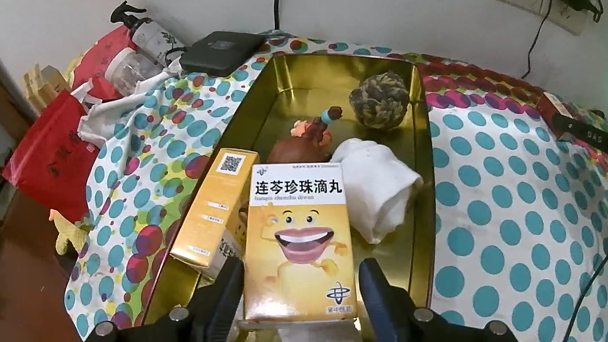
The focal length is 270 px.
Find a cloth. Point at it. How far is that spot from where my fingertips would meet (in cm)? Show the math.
Where the fingertips would meet: at (300, 259), depth ≈ 13.1 cm
Cloth: at (378, 182), depth ≈ 15.5 cm
Forward = object depth - fingertip depth = 15.5 - 13.1 = 2.4 cm
Right of the fingertips ≈ 4.7 cm
Down from the fingertips ≈ -4.0 cm
Straight-line distance = √(forward² + right² + down²) = √(2.4² + 4.7² + (-4.0)²) = 6.6 cm
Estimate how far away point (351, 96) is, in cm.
21.8
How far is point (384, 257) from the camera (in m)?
0.179
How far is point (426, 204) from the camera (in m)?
0.157
